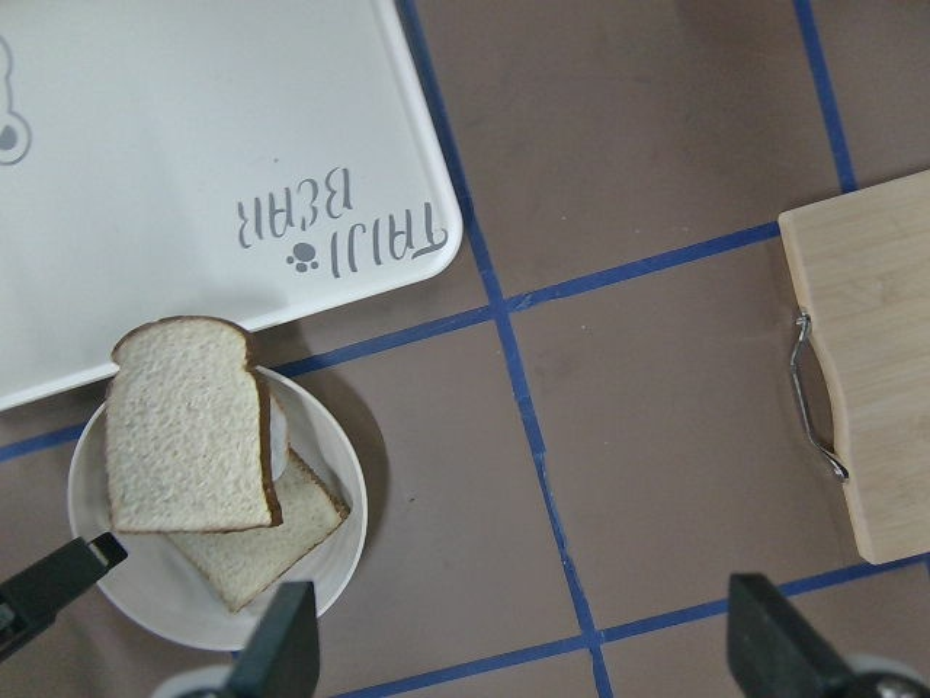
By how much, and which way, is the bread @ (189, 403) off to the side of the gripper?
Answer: From here, 184 mm to the left.
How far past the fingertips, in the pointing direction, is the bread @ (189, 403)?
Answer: Close to 256 mm.
